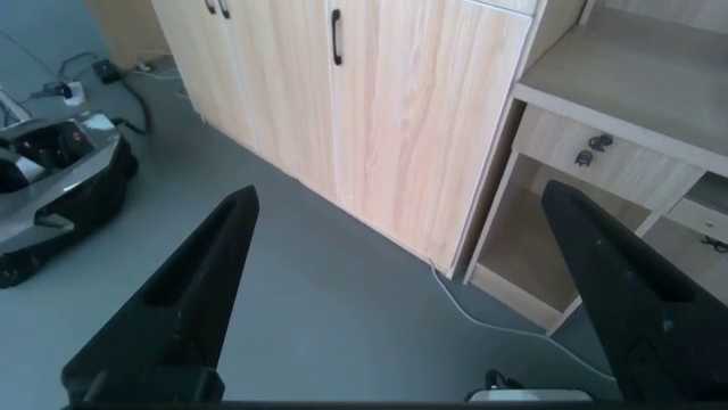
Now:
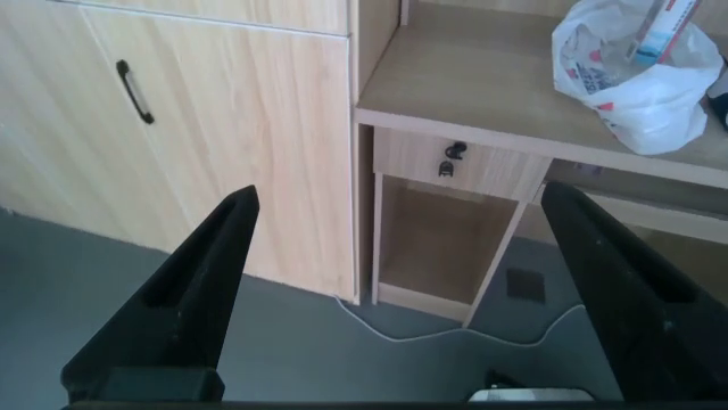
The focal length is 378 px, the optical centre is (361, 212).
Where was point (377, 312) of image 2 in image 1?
[464, 291]
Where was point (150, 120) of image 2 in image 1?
[339, 62]
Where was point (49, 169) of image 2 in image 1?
[247, 90]
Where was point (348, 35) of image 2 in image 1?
[533, 15]
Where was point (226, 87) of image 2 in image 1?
[411, 44]
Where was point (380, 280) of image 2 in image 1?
[478, 261]
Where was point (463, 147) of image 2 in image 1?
[609, 140]
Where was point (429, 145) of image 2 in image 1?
[575, 131]
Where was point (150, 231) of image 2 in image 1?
[299, 160]
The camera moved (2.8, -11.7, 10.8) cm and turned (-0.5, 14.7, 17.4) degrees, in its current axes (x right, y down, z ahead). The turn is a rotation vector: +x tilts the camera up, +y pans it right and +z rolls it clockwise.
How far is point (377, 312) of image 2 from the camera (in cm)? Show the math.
Match in image 1: (464, 291)
Lens distortion: small
With the camera's turn undone = (464, 291) rotated by (0.5, -14.7, -17.4) degrees = (383, 266)
Disparity in y = 266 - 312 = -46 px
Pixels from centre = 266 - 212 = 54 px
Depth = (focal length * move down - pixels from centre * move ahead) / disparity = (378 * (-11.7) - 54 * 10.8) / (-46) = (-4422.6 - 583.2) / (-46) = -5005.8 / (-46) = 108.8 cm
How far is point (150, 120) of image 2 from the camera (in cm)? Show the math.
Match in image 1: (339, 62)
Lens distortion: small
With the camera's turn undone = (339, 62) rotated by (0.5, -14.7, -17.4) degrees = (190, 78)
Disparity in y = 78 - 120 = -42 px
Pixels from centre = 78 - 212 = -134 px
Depth = (focal length * move down - pixels from centre * move ahead) / disparity = (378 * (-11.7) - (-134) * 10.8) / (-42) = (-4422.6 - (-1447.2)) / (-42) = -2975.4 / (-42) = 70.8 cm
